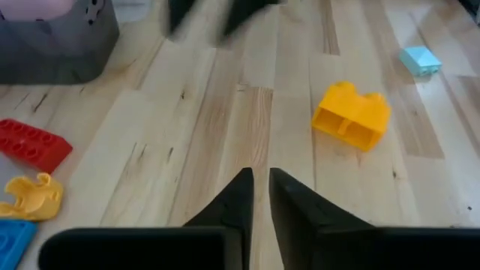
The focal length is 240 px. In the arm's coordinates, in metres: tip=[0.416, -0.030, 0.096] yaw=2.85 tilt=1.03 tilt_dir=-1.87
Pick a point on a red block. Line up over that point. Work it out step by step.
Red block: at (31, 145)
Going straight down, the gripper lands at: (253, 244)
Error right in the picture ~ -0.195 m
Error up in the picture ~ 0.072 m
Picture right, in the arm's axes = (cos(yaw), sin(yaw)) = (cos(2.85), sin(2.85)) = (-0.958, 0.287)
Picture up, in the arm's axes = (-sin(yaw), cos(yaw)) = (-0.287, -0.958)
Move = error right * picture right + error up * picture up = -0.195 * (-0.958, 0.287) + 0.072 * (-0.287, -0.958) = (0.166, -0.125) m
Target = tip + move = (0.416, -0.030) + (0.166, -0.125) = (0.582, -0.155) m
Length of the move = sqrt(0.166**2 + (-0.125)**2) = 0.208 m
Lined up to begin with (within 0.02 m)? 0.208 >= 0.02, so no
